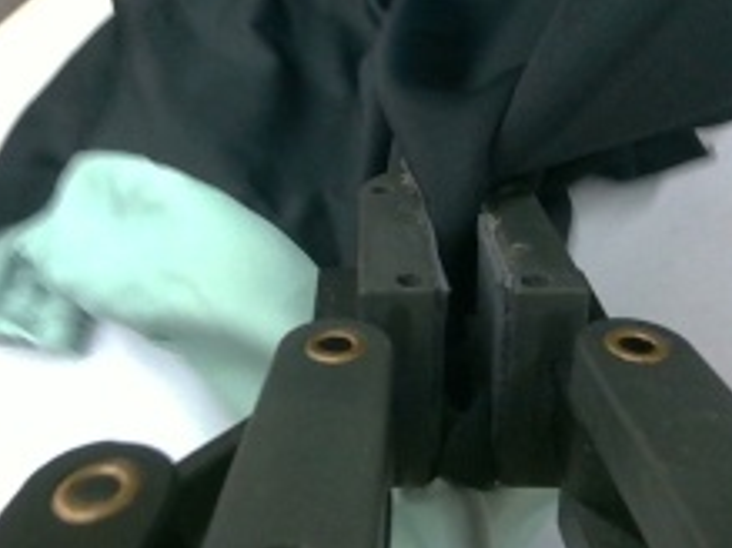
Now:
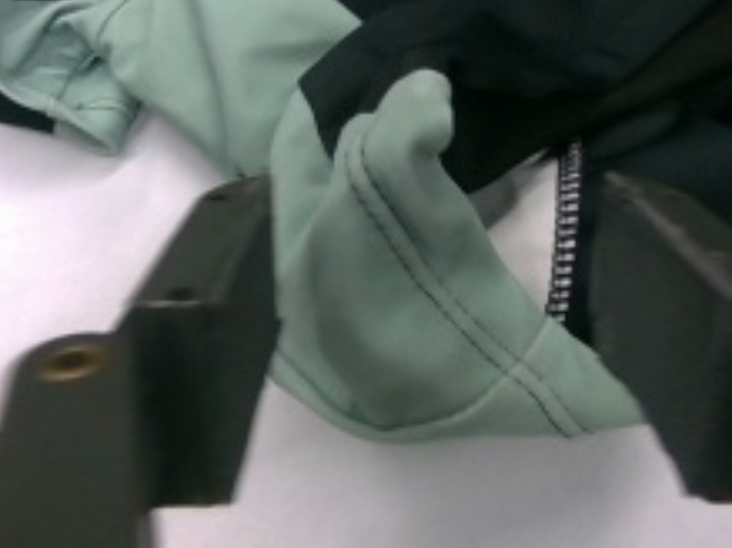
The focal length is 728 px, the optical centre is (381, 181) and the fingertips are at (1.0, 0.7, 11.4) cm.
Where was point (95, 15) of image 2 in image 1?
[32, 238]
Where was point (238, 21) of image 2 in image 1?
[142, 214]
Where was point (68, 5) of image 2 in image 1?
[16, 233]
